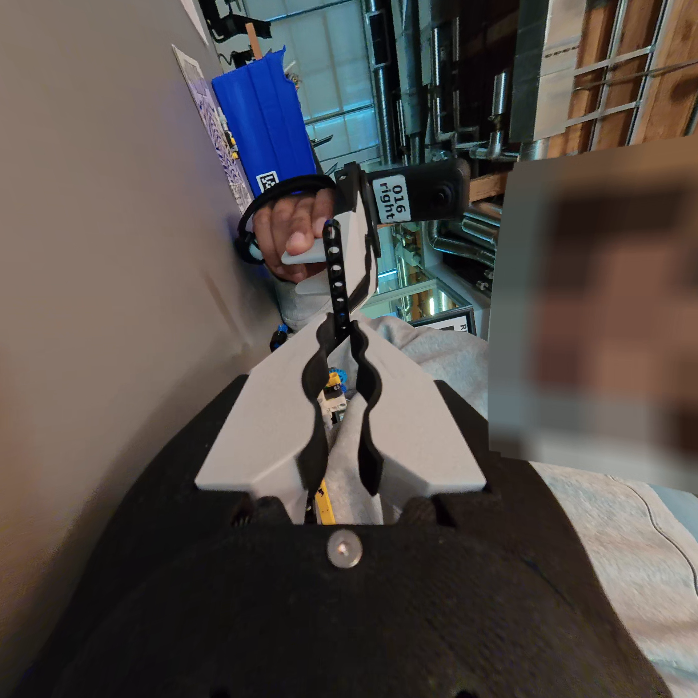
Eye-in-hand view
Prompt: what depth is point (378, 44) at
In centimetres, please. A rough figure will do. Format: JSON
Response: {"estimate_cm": 472}

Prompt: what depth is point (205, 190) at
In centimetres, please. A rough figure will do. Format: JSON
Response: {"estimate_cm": 23}

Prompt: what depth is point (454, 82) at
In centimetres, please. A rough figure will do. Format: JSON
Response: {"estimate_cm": 371}

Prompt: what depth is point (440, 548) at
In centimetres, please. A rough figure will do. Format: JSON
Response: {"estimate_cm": 5}

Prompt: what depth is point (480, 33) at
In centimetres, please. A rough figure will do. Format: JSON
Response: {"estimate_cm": 316}

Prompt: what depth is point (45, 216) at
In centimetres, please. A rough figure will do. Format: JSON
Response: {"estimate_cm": 8}

